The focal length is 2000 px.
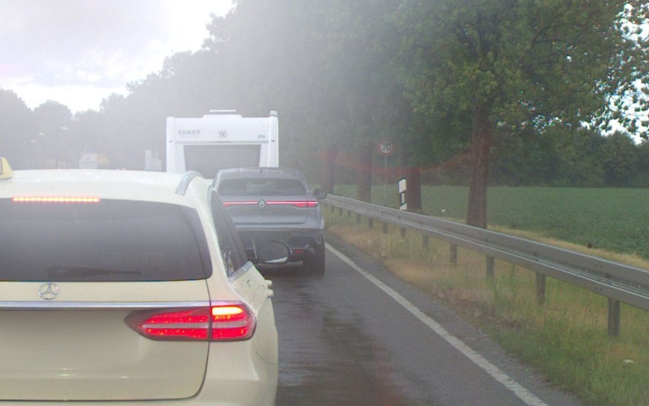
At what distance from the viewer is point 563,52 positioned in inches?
2073

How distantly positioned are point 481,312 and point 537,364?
4.92 metres

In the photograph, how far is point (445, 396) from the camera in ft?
44.2

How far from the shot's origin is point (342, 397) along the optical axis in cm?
779

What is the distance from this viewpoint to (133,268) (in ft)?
25.7

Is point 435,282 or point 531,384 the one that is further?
point 435,282

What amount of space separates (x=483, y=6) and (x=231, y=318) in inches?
1709

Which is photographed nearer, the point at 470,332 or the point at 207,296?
the point at 207,296

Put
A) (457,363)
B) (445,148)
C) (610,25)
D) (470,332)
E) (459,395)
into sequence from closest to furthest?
1. (459,395)
2. (457,363)
3. (470,332)
4. (610,25)
5. (445,148)

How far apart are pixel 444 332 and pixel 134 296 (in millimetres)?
10716

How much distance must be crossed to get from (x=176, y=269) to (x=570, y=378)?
651cm

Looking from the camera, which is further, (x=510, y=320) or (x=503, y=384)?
(x=510, y=320)

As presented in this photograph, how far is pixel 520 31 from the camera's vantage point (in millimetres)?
48140

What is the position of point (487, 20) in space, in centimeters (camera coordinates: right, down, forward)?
(390, -434, 4796)

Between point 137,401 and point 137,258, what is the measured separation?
553 mm

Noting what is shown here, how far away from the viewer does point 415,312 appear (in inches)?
813

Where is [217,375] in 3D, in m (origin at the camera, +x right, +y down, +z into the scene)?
(-0.42, 0.67, 7.85)

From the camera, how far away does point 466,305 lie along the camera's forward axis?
2141cm

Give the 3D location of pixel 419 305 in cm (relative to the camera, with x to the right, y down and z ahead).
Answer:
(103, 111, 2179)

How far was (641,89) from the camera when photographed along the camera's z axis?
48.8 metres

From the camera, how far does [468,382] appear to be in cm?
1436

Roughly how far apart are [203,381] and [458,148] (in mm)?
57950

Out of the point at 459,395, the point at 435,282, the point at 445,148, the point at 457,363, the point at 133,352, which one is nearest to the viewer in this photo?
the point at 133,352
